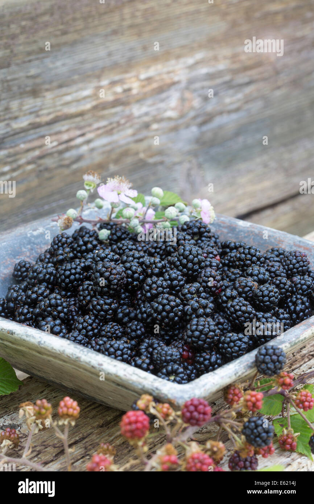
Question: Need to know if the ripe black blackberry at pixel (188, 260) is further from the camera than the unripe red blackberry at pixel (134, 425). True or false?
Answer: true

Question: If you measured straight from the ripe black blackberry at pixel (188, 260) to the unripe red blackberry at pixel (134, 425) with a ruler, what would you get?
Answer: Approximately 14.8 cm.

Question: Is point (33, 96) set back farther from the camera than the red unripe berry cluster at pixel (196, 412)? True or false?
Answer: true

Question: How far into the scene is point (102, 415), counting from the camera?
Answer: Maybe 50.9 cm.

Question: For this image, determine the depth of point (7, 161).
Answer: Looks like 72.2 cm.

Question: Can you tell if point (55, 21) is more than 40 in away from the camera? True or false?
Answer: false

